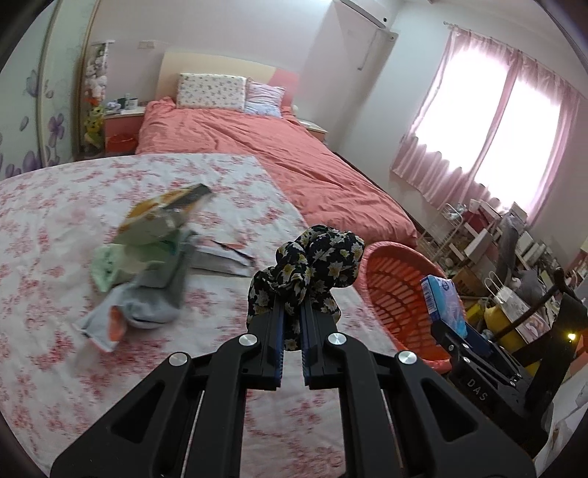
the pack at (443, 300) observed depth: 0.186 m.
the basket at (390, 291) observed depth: 0.511 m.
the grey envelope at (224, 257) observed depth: 0.251 m.
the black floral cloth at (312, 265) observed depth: 0.118 m.
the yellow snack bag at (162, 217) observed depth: 0.171 m.
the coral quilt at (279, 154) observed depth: 1.352 m.
